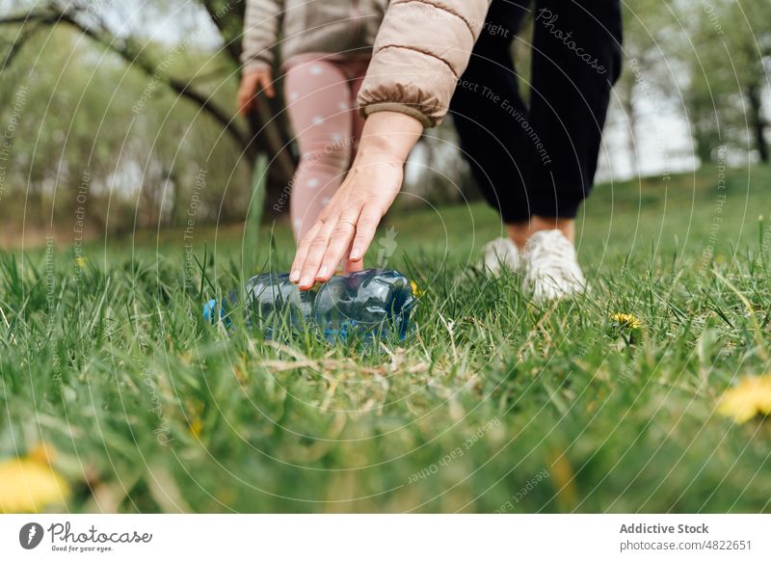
From the image, the width of the white sneaker at (551, 266) is estimated at 0.10 meters.
The pink polka dot leggings at (321, 129) lies at a distance from the white sneaker at (551, 266) of about 0.44 meters.
Looking through the camera, the white sneaker at (551, 266) is about 1.49 meters away.
